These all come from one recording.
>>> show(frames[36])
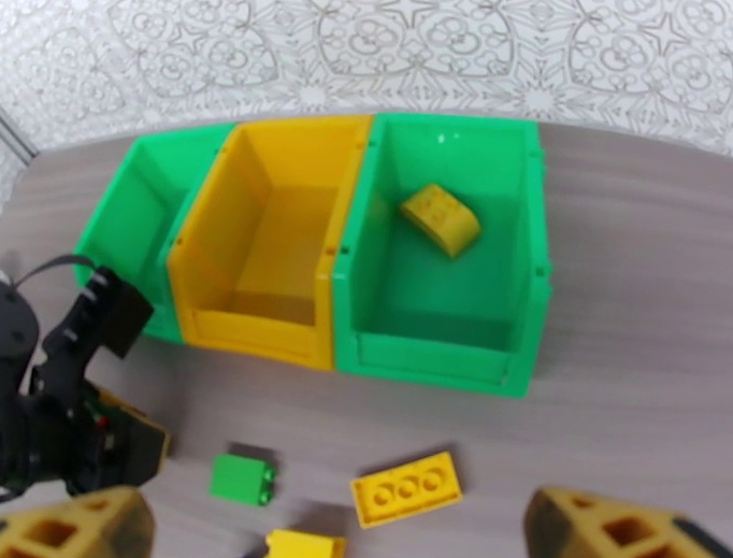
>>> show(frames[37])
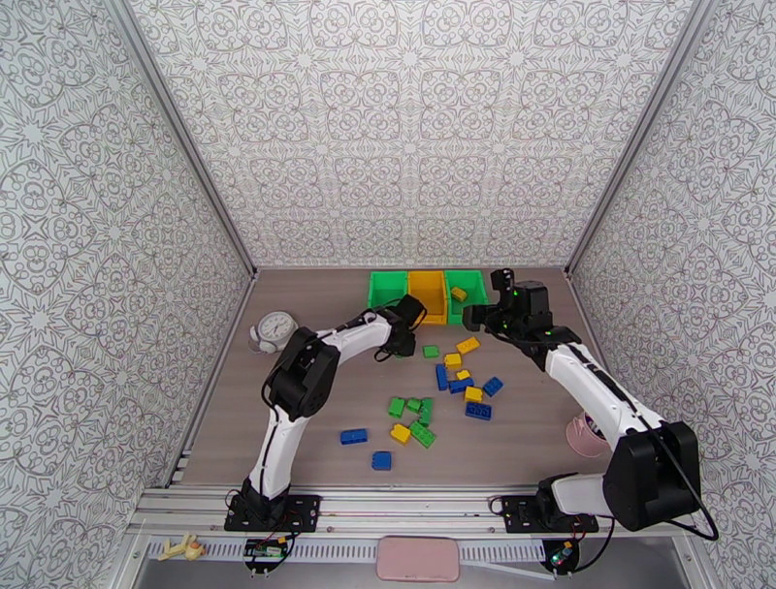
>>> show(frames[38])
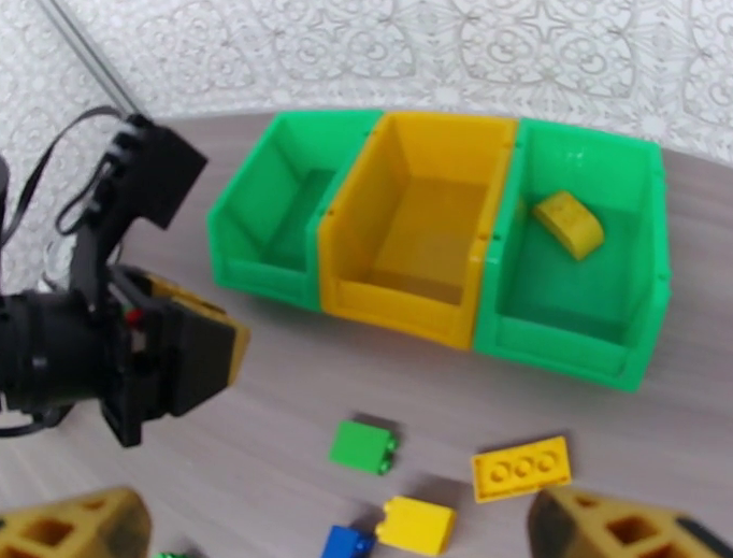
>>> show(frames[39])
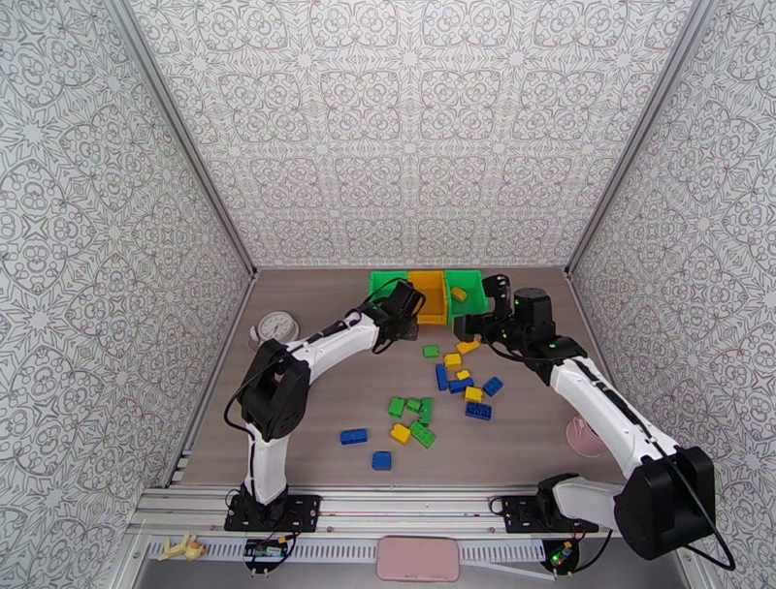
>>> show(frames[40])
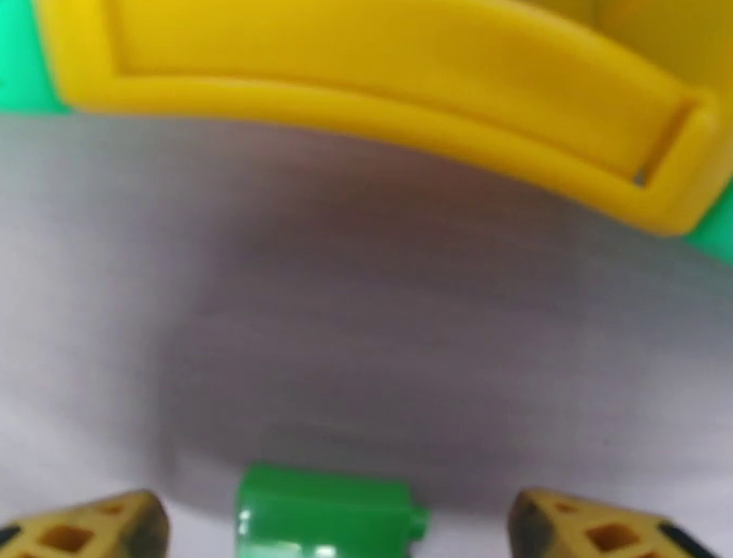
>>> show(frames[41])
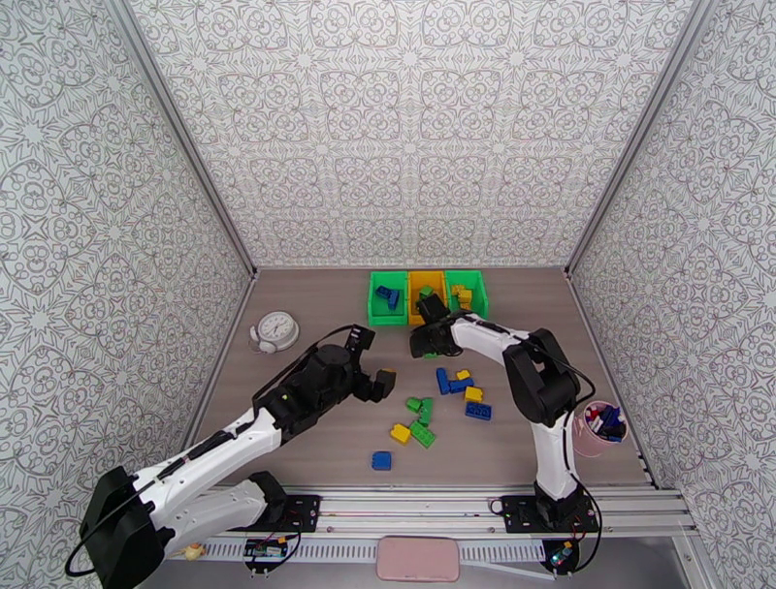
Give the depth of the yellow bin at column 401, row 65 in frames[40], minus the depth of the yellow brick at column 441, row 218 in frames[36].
-0.271 m
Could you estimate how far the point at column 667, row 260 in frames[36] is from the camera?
0.297 m
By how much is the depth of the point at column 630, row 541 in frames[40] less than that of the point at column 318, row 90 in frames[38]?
0.501 m
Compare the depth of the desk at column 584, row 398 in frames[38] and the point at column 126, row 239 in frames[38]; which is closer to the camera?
the desk at column 584, row 398 in frames[38]
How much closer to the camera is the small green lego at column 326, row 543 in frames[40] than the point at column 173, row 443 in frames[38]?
0.272 m
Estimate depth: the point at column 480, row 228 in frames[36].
0.342 m
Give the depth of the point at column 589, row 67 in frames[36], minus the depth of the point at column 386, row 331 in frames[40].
0.247 m
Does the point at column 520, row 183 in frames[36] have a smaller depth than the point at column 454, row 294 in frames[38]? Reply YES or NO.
YES
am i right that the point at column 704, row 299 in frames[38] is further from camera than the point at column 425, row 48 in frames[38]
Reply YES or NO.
NO
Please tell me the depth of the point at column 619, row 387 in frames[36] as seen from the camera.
0.263 m
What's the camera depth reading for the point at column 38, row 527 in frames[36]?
0.059 m
